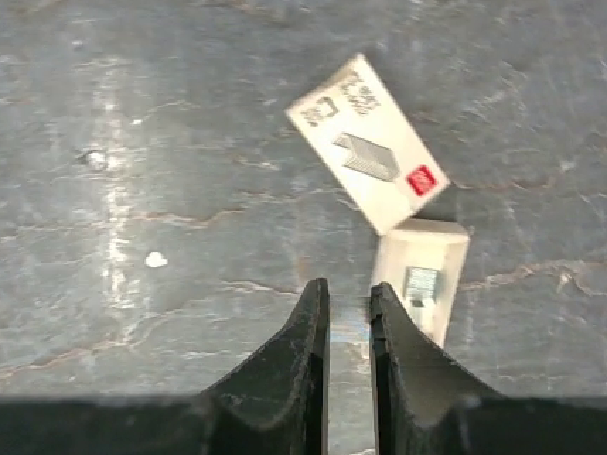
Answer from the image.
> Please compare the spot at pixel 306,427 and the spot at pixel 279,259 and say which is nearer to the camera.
the spot at pixel 306,427
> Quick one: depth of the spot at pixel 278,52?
192 mm
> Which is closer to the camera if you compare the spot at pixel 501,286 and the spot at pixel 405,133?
the spot at pixel 405,133
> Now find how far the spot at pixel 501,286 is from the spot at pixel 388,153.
75 mm
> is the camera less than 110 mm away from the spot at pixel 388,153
no
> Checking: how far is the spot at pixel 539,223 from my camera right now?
206 mm
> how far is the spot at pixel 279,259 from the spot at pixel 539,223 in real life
101 mm
